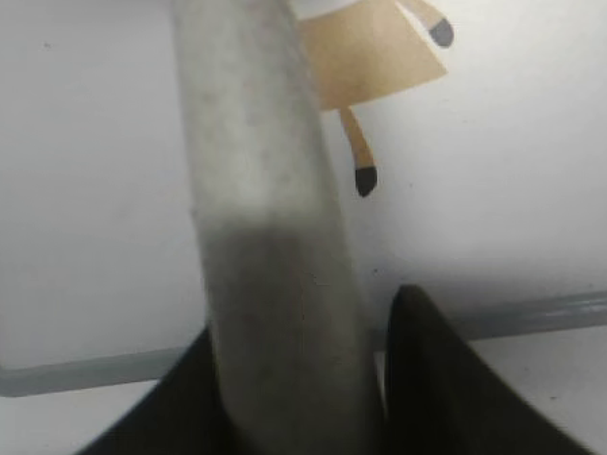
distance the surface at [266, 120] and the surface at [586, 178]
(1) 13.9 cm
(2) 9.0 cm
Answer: 2
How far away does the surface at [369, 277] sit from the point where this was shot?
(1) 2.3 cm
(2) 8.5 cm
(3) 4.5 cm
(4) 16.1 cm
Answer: 4
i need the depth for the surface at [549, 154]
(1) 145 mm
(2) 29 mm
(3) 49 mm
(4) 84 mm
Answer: 1
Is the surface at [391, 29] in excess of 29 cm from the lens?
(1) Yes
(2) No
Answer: 2
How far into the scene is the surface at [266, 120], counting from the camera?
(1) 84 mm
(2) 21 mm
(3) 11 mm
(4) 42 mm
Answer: 1
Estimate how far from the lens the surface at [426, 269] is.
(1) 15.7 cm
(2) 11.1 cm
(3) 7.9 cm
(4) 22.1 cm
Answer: 1
